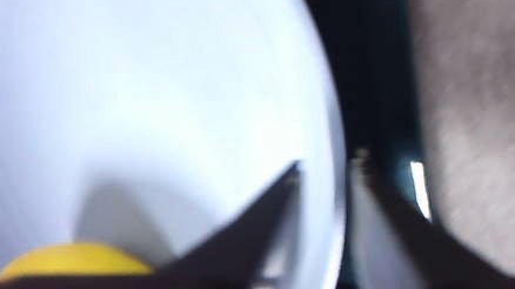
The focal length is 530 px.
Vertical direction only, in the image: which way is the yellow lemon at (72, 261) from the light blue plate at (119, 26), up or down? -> Down
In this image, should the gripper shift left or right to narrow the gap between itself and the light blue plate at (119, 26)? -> Left
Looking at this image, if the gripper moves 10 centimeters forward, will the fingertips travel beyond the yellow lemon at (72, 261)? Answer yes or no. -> Yes
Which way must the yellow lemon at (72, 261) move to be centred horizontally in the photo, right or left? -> Right
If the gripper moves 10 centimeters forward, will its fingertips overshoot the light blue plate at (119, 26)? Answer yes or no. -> Yes
